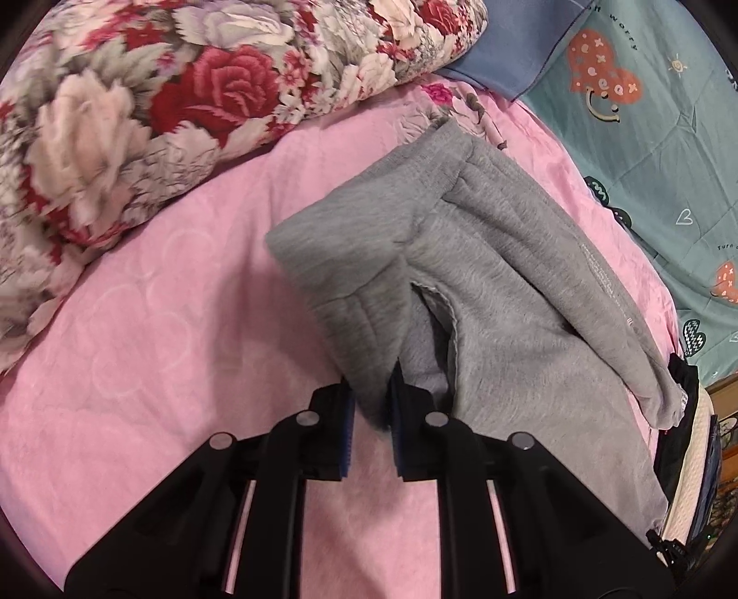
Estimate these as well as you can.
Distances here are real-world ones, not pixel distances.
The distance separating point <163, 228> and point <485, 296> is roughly 193 millimeters.
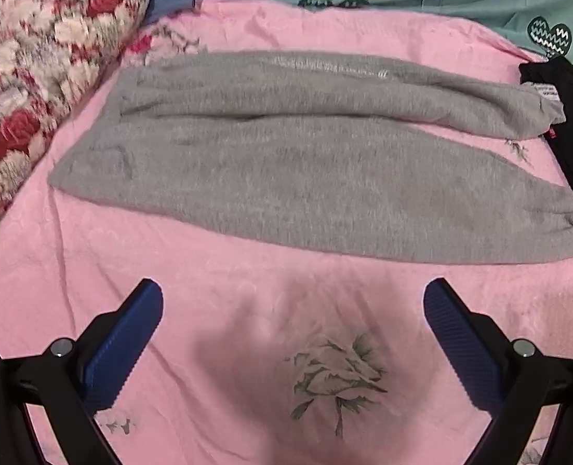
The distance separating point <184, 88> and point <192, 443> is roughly 371 millimeters.
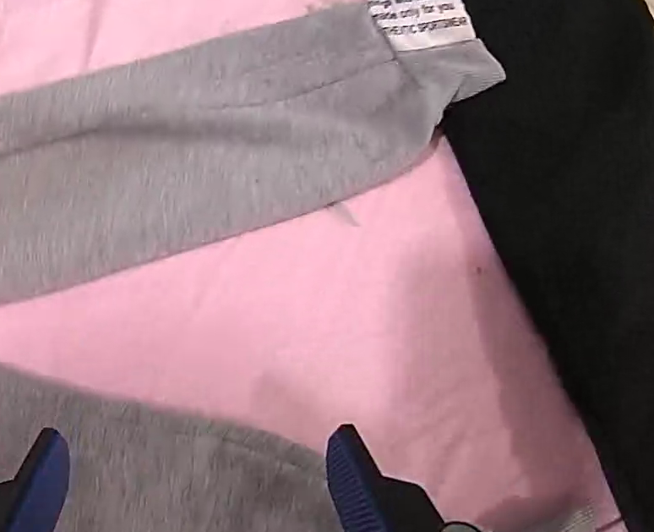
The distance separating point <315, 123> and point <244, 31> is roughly 91 millimeters.
